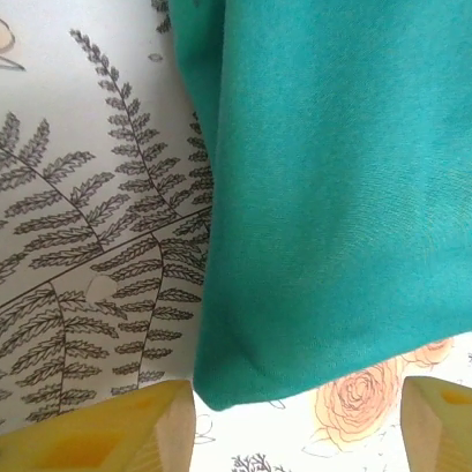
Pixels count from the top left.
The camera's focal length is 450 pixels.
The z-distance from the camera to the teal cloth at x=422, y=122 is 0.106 meters.
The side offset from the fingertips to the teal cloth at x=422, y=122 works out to 0.029 meters to the right.
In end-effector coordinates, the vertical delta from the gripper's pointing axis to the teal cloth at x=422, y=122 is 0.049 meters up.
